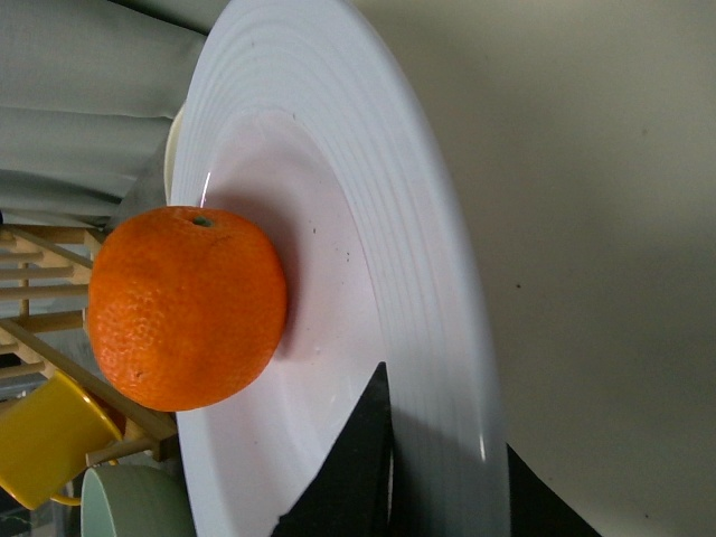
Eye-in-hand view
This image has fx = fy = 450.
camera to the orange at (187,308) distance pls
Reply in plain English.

The camera depth at the orange at (187,308) is 5.3 inches.

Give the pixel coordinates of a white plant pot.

I can't find the white plant pot in this picture.

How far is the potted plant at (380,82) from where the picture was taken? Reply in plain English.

This photo doesn't show any potted plant.

